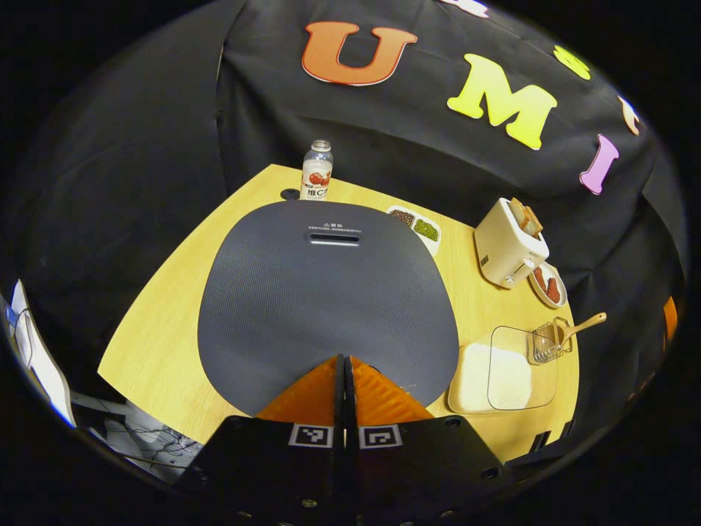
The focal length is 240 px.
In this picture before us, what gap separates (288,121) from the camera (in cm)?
56.1

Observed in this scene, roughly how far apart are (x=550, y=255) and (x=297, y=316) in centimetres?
92.5

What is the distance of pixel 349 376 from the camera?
0.118 metres

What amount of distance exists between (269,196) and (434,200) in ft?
1.641

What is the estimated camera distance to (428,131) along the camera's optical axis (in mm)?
542

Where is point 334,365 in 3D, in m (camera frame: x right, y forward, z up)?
(-0.010, 0.133, -0.073)

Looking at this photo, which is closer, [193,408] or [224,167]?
[193,408]

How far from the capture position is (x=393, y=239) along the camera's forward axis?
0.222 meters

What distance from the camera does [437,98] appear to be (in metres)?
0.457

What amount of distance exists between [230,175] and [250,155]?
0.132 metres

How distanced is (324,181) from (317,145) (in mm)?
86

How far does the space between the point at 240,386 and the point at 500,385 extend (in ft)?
1.259

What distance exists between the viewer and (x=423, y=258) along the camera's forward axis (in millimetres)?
213

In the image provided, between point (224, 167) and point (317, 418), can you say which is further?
point (224, 167)

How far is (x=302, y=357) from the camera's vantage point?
0.144 meters

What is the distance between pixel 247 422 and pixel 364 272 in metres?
0.153

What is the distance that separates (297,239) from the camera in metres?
0.203

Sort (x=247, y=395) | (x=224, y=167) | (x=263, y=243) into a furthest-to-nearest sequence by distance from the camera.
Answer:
(x=224, y=167) → (x=263, y=243) → (x=247, y=395)

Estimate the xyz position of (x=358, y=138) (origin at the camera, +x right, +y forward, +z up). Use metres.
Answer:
(0.024, 0.585, 0.408)

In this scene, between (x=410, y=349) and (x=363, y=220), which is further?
(x=363, y=220)

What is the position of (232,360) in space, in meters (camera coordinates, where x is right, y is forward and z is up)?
(-0.081, 0.133, -0.076)

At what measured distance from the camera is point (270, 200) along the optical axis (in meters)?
0.503

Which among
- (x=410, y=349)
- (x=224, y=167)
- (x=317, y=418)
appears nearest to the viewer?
(x=317, y=418)
